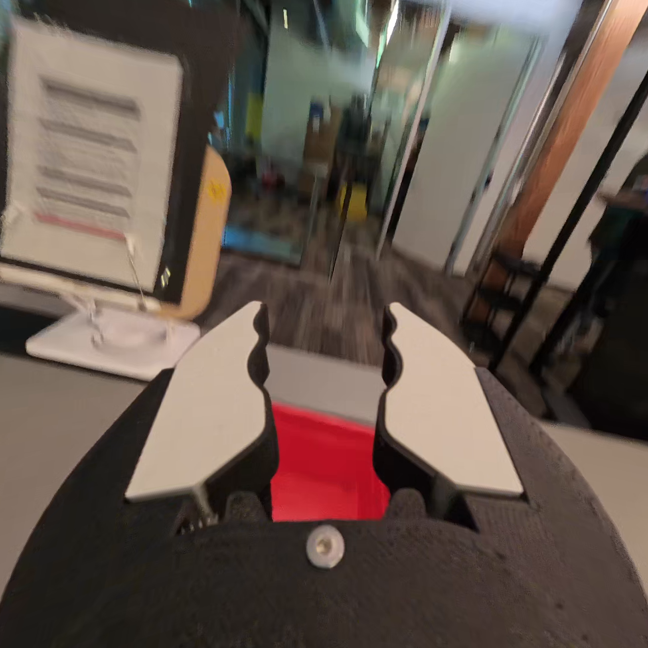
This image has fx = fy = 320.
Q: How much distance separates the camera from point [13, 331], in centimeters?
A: About 54.2 cm from the camera.
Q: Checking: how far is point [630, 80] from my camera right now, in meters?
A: 3.530 m.
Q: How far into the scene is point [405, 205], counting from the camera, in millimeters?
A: Roughly 4452 mm.
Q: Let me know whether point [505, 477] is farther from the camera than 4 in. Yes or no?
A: no
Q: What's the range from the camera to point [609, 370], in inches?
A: About 37.2 in from the camera.
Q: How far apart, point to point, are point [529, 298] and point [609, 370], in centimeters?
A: I'd say 80.3 cm.
